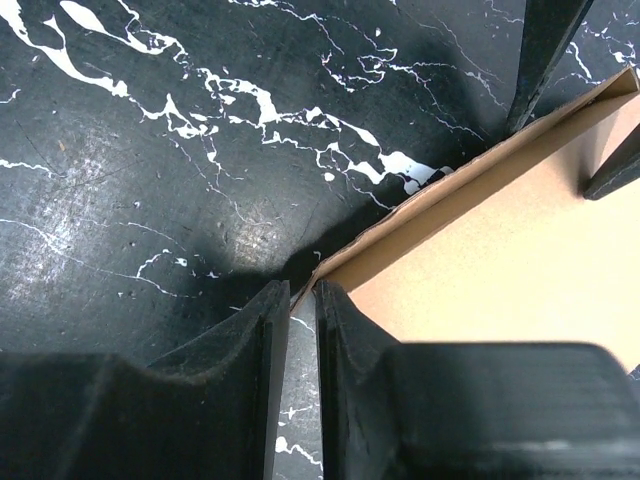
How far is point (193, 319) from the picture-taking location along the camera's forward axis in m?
0.161

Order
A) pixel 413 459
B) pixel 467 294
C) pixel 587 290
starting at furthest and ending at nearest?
pixel 587 290, pixel 467 294, pixel 413 459

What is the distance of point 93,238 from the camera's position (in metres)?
0.147

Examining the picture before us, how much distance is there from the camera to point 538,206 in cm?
17.8

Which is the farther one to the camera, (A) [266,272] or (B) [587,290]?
(B) [587,290]

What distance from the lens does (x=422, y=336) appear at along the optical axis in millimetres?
161

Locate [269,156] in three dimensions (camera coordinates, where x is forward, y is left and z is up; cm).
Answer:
(16.8, 2.2, 3.7)

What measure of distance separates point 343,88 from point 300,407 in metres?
0.147

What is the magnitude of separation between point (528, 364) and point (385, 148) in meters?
0.160

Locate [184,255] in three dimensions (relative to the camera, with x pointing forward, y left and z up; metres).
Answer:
(0.159, 0.055, -0.005)

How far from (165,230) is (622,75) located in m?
0.241

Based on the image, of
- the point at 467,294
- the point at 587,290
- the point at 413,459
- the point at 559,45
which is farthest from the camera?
the point at 587,290

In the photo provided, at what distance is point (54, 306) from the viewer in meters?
0.144

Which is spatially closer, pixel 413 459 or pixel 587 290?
pixel 413 459

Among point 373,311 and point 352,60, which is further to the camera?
point 352,60

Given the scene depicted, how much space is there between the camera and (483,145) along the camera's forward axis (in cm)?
20.7

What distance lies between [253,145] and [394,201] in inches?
2.82

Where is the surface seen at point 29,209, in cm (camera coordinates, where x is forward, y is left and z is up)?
(14.0, 10.5, 1.2)

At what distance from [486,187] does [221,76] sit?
0.124 metres

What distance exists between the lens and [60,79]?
5.54 inches

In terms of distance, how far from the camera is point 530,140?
0.656 ft

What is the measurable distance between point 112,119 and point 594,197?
210 mm

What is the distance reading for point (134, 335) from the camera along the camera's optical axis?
0.154 m
